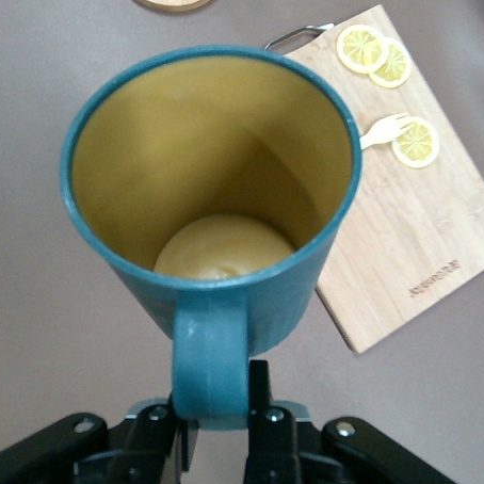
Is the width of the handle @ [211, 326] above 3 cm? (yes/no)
no
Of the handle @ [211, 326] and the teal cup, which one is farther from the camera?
teal cup
